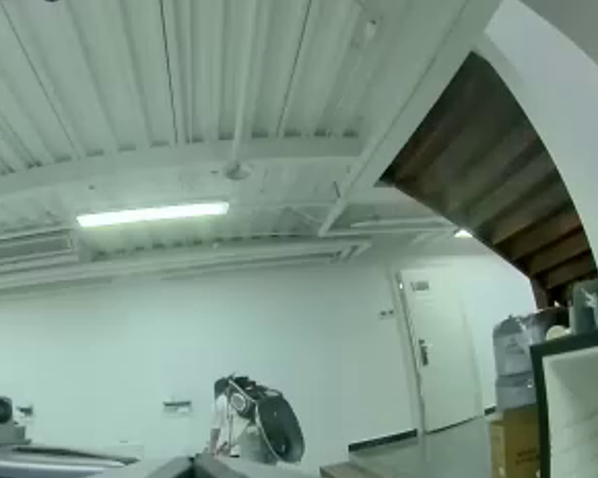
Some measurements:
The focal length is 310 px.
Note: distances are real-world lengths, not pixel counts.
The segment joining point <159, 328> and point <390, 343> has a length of 282.3 cm.
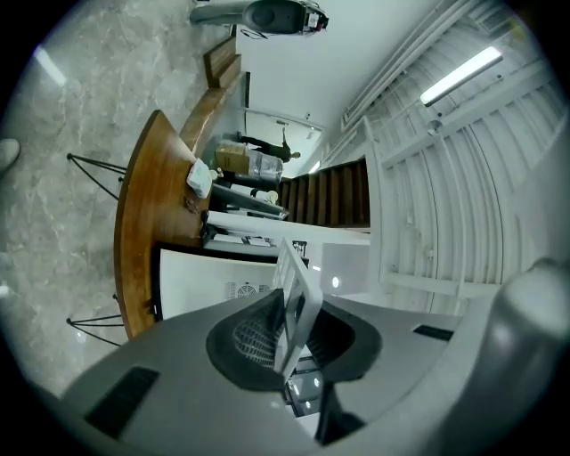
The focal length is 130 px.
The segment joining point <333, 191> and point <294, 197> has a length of 104.4 cm.
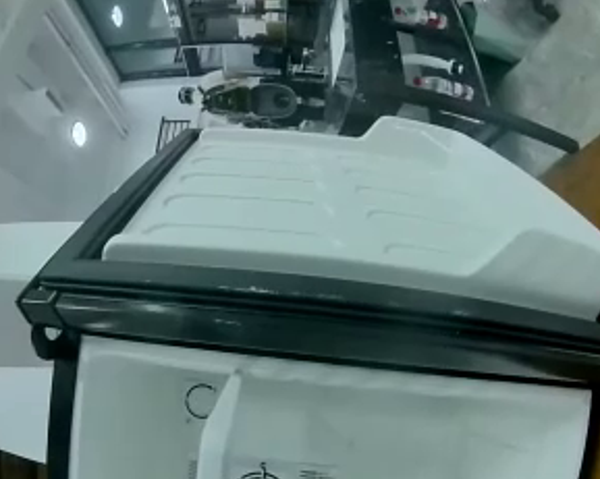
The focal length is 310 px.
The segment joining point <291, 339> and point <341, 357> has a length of 3.4 cm.
